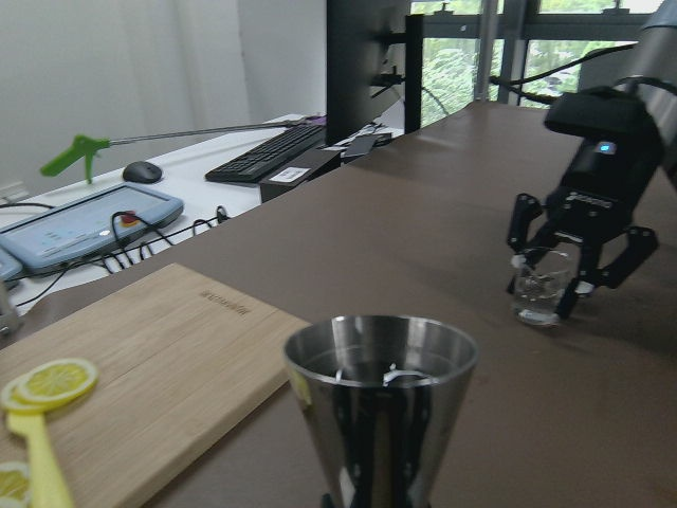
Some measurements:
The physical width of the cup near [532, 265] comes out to 1.8 in.
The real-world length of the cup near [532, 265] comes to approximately 2.9 in.
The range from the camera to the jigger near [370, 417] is 5.8 in.
